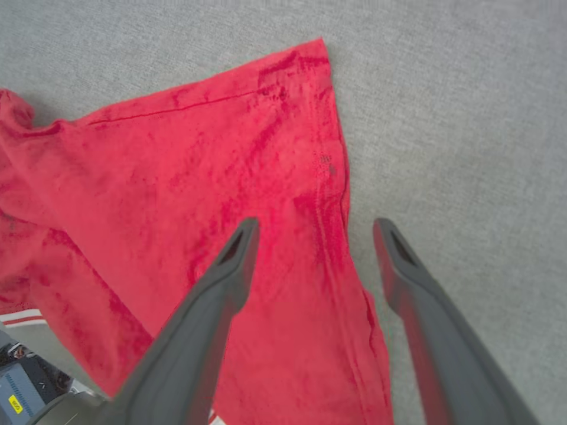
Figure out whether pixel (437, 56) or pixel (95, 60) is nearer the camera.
pixel (437, 56)
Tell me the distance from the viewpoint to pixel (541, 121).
17.3 cm
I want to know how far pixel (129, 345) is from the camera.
20.1 cm
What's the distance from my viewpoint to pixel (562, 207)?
16.9 cm
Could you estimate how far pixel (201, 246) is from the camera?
19.6 cm
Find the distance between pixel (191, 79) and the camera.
21.2 cm
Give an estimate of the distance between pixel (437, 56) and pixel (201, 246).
20.6 cm
